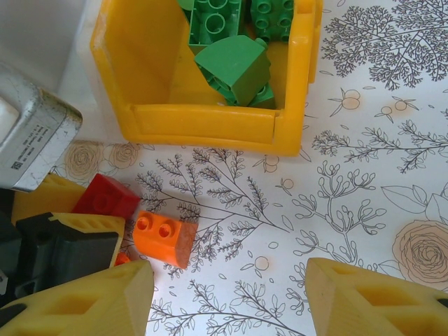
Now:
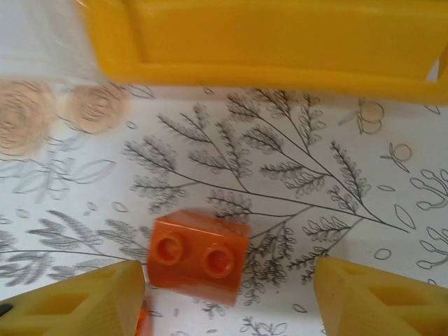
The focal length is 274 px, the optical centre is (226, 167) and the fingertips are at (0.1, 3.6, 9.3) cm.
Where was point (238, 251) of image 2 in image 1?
[177, 227]
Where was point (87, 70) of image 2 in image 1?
[117, 137]
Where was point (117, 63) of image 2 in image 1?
[130, 134]
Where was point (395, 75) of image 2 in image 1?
[255, 142]
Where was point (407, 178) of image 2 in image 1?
[290, 199]
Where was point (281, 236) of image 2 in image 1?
[215, 231]
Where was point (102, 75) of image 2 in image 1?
[124, 140]
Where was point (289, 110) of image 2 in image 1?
[226, 158]
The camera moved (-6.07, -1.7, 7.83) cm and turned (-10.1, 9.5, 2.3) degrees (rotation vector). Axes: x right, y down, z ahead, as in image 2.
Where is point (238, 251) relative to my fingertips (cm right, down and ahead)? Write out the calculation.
In image 1: (177, 227)
Lens distortion: small
Corrected for the turn = (177, 227) rotated by (10.1, -9.5, -2.3) degrees = (131, 182)
Disparity in x = 131 - 238 = -107 px
Pixels from centre = 131 - 226 = -95 px
Depth = (focal length · move right - pixels from centre · move ahead) / disparity = (274 · (-6.07) - (-95) · 7.83) / (-107) = (-1663.18 - (-743.85)) / (-107) = -919.33 / (-107) = 8.6 cm
Right of the camera = (x - centre x) · depth / focal length = (238 - 226) · 8.6 / 274 = 0.4 cm
Down from the camera = (y - centre y) · depth / focal length = (251 - 167) · 8.6 / 274 = 2.6 cm
From the fingertips = (right, down, depth) - fingertips = (0.4, 2.6, 8.6) - (0.1, 3.6, 9.3) = (0.3, -1.0, -0.7) cm
If I closed now, would that point be between the fingertips? maybe
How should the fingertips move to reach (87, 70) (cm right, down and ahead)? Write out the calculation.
In image 1: (117, 137)
Lens distortion: small
Corrected for the turn = (117, 137) rotated by (10.1, -9.5, -2.3) degrees = (52, 88)
Disparity in x = 52 - 87 = -35 px
Pixels from centre = 52 - 226 = -174 px
Depth = (focal length · move right - pixels from centre · move ahead) / disparity = (274 · (-6.07) - (-174) · 7.83) / (-35) = (-1663.18 - (-1362.42)) / (-35) = -300.76 / (-35) = 8.6 cm
Right of the camera = (x - centre x) · depth / focal length = (87 - 226) · 8.6 / 274 = -4.4 cm
Down from the camera = (y - centre y) · depth / focal length = (70 - 167) · 8.6 / 274 = -3.0 cm
From the fingertips = (right, down, depth) - fingertips = (-4.4, -3.0, 8.6) - (0.1, 3.6, 9.3) = (-4.5, -6.6, -0.7) cm
If I closed now, would that point be between the fingertips? no
